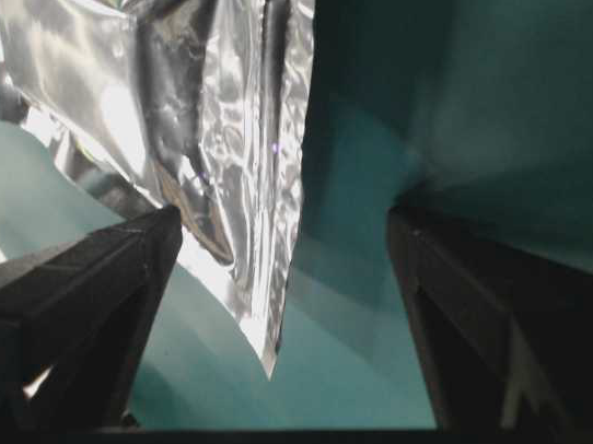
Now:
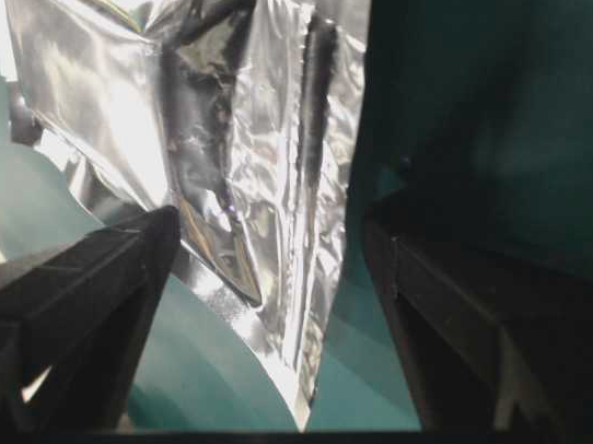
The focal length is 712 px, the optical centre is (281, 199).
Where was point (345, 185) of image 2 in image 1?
[300, 141]
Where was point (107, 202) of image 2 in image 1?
[91, 174]
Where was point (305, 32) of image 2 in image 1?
[263, 2]
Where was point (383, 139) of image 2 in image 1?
[337, 101]
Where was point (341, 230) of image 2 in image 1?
[299, 184]
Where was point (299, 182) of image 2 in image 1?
[261, 142]
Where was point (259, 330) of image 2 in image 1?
[231, 287]
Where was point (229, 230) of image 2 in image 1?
[202, 193]
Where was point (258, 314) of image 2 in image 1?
[230, 272]
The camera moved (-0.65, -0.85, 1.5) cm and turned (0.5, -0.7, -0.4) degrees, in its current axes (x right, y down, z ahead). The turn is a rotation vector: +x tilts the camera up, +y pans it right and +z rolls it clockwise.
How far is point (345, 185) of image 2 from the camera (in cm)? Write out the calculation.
Same point in image 1: (300, 141)
Lens distortion: small
Without the rotation = (300, 141) rotated by (-0.5, 0.7, 0.4) degrees = (309, 147)
Disparity in y = 147 - 185 = -38 px
Pixels from centre = 147 - 199 = -52 px
Depth = (focal length * move down - pixels from centre * move ahead) / disparity = (712 * (-0.85) - (-52) * 1.5) / (-38) = (-605.2 - (-78)) / (-38) = -527.2 / (-38) = 13.9 cm
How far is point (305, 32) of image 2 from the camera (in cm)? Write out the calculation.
Same point in image 1: (263, 2)
Lens distortion: small
Without the rotation = (263, 2) rotated by (-0.5, 0.7, 0.4) degrees = (273, 9)
Disparity in x = 273 - 305 = -32 px
Pixels from centre = 273 - 281 = -8 px
Depth = (focal length * move right - pixels from centre * move ahead) / disparity = (712 * (-0.65) - (-8) * 1.5) / (-32) = (-462.8 - (-12)) / (-32) = -450.8 / (-32) = 14.1 cm
